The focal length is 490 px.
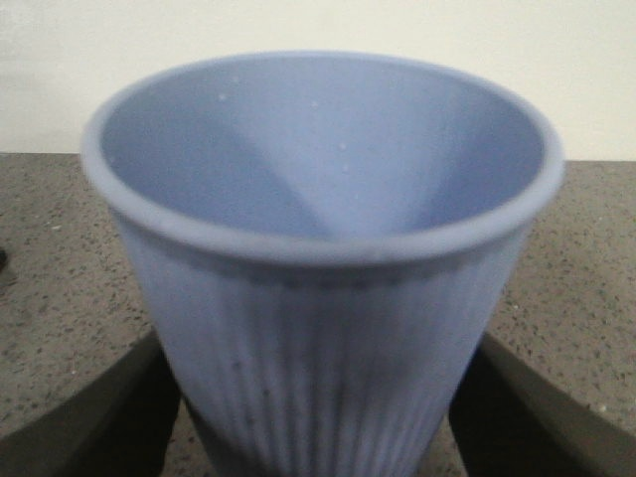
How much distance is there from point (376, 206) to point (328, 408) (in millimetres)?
63

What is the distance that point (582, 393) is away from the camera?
0.559 feet

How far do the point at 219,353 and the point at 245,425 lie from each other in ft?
0.051

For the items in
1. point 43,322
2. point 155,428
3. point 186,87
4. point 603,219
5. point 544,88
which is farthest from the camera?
point 544,88

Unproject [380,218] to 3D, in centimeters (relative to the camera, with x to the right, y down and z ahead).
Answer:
(1.7, -0.2, 12.5)

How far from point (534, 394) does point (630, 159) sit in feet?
0.953

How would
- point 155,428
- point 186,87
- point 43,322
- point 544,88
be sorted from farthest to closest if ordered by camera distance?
point 544,88
point 43,322
point 186,87
point 155,428

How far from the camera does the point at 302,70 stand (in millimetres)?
116

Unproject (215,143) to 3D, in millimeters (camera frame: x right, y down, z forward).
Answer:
(-24, -20, 116)

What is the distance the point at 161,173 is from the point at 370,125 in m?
0.049

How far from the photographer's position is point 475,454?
0.216 ft

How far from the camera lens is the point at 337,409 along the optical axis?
0.242 ft

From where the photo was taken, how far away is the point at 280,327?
0.062 meters

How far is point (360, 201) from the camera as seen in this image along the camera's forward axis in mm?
127

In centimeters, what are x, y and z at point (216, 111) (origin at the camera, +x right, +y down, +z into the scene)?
(-2.3, -2.7, 11.4)

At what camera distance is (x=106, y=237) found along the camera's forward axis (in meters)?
0.240

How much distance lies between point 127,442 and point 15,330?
0.136m

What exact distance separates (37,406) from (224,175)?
108 millimetres

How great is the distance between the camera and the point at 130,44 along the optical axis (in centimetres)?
27.0

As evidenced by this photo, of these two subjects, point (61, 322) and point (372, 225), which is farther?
point (61, 322)

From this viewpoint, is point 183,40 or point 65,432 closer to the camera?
point 65,432

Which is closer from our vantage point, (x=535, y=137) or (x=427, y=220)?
(x=535, y=137)

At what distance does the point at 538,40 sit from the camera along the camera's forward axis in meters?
0.268
